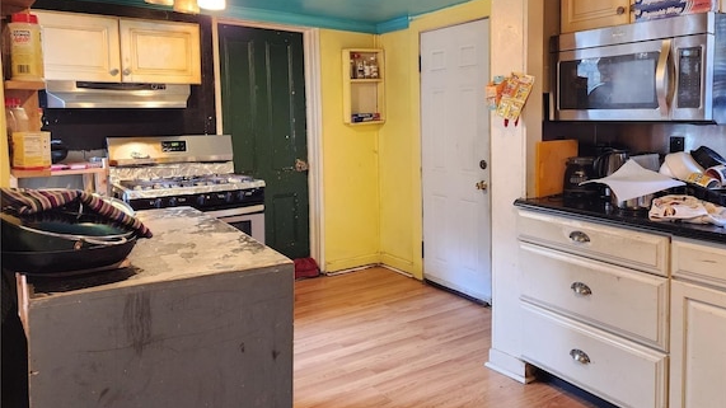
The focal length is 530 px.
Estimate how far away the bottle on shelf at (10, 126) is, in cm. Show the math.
Edges: (9, 97), (10, 155)
Actual span: about 16.1 cm
Span in the image = sqrt((10 - 9)^2 + (155 - 97)^2) = 58 px
Depth = focal length * actual span / span in the image = 530 * 16.1 / 58 = 147.1 cm
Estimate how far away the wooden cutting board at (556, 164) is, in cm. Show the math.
Edges: (554, 140), (554, 195)
Actual span: about 27.8 cm
Span in the image = 195 - 140 = 55 px
Depth = focal length * actual span / span in the image = 530 * 27.8 / 55 = 267.9 cm
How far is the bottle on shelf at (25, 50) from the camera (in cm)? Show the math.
Edges: (22, 11), (27, 81)
Actual span: about 19.1 cm
Span in the image = sqrt((27 - 22)^2 + (81 - 11)^2) = 70 px
Depth = focal length * actual span / span in the image = 530 * 19.1 / 70 = 144.6 cm
